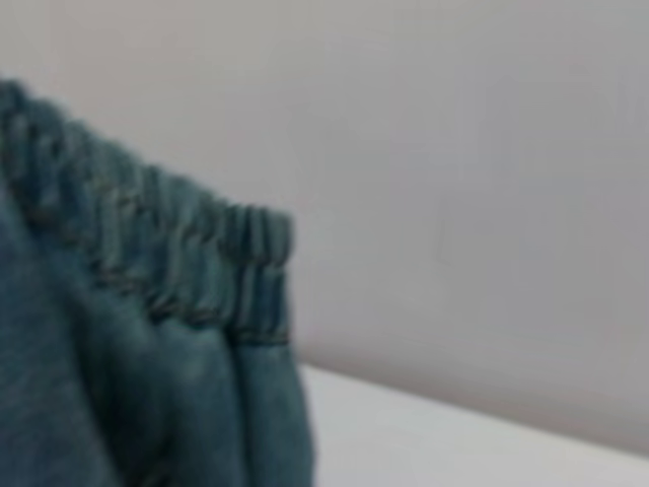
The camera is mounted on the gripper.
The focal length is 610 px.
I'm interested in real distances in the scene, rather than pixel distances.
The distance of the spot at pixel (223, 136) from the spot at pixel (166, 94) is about 0.07 m.
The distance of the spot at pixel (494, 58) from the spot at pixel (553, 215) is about 0.09 m.
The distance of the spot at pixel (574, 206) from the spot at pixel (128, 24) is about 0.37 m.
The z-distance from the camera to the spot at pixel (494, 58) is 0.33 m.
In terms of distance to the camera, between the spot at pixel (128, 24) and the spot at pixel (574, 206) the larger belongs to the spot at pixel (128, 24).
